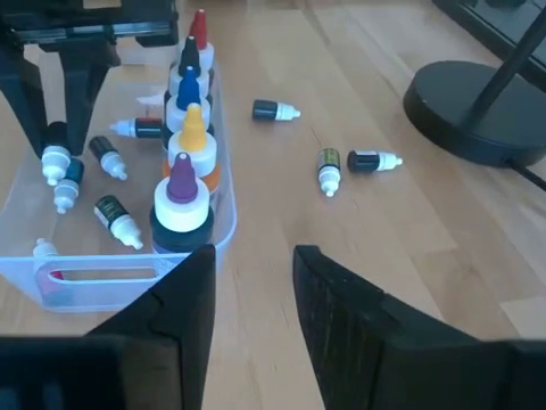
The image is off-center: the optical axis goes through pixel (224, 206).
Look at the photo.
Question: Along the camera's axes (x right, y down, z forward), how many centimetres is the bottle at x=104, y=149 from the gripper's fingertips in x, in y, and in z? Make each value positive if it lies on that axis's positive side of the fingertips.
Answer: (-10.9, -6.6, 19.9)

